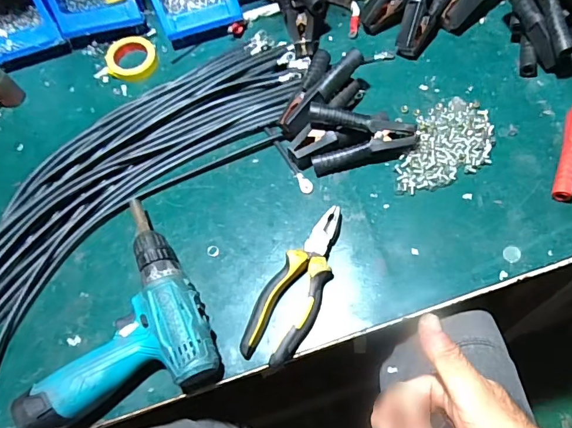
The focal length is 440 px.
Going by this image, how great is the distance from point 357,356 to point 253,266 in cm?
58.6

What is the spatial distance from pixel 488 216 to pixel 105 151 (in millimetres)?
513

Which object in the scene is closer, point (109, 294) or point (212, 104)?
point (109, 294)

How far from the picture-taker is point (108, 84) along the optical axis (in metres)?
0.718

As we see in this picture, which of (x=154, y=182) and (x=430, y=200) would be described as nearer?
(x=430, y=200)

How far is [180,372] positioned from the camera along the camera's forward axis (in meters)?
0.453

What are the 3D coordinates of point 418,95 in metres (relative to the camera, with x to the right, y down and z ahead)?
(0.191, -0.166, 0.622)

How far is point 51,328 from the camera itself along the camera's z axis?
0.551 metres

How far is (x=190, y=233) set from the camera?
583mm

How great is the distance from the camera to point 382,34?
2.211ft

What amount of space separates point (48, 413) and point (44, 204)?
0.276 metres

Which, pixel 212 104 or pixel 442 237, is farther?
pixel 212 104

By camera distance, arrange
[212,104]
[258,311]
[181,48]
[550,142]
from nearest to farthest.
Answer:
[258,311] → [550,142] → [212,104] → [181,48]

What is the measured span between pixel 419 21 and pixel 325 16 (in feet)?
0.502

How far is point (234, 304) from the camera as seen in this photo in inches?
20.93

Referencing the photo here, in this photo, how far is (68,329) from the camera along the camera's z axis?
550mm

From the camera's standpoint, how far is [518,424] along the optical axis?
9.86 inches

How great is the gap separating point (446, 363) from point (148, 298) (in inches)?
13.25

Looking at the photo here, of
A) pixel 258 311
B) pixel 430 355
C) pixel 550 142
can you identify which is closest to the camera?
pixel 430 355

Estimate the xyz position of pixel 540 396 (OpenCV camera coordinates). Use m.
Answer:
(0.661, 0.476, 1.011)

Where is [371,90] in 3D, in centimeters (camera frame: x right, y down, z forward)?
(12.6, -17.4, 63.5)

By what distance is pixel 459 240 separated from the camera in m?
0.510

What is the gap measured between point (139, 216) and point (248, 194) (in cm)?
13.4
